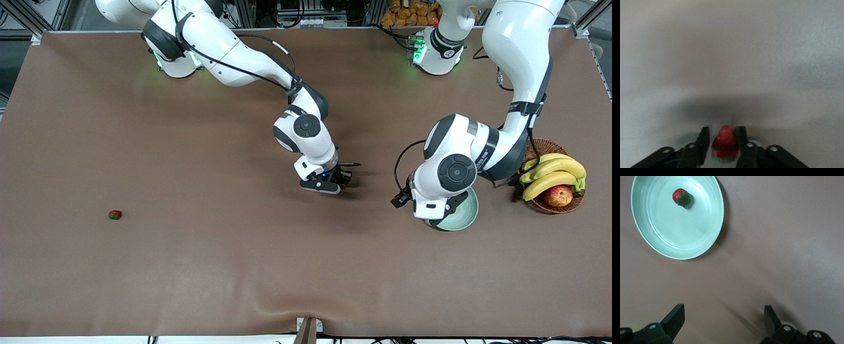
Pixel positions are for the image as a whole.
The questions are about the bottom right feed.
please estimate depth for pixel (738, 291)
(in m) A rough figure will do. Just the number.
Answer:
0.31
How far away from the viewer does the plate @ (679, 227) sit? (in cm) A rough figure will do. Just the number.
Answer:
29
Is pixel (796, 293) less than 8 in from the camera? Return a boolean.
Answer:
false
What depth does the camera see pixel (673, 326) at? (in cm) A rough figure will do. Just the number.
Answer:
12
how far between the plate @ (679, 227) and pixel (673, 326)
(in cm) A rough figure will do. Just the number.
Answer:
22
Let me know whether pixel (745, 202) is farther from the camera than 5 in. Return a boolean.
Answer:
true
